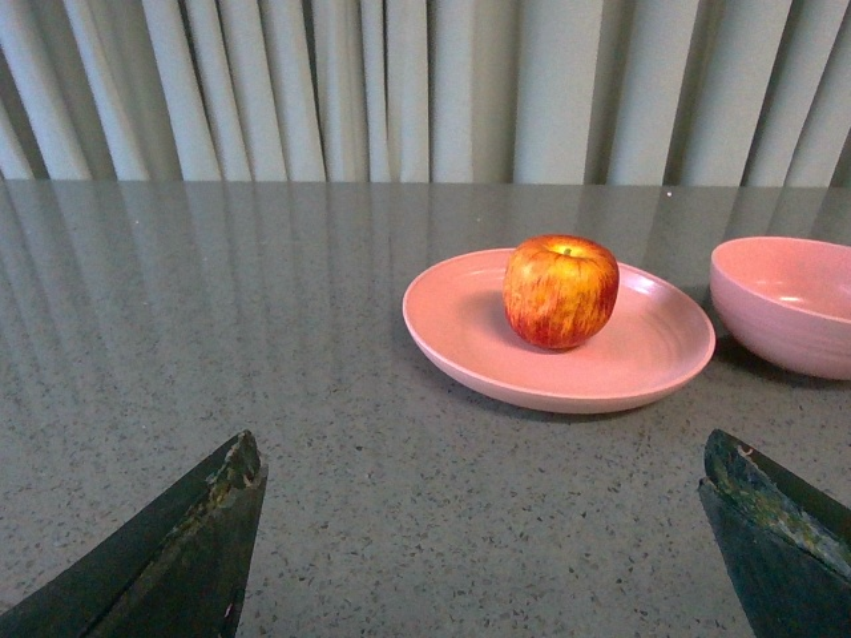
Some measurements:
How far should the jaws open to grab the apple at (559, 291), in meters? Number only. 0.067
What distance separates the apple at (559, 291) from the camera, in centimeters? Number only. 30.1
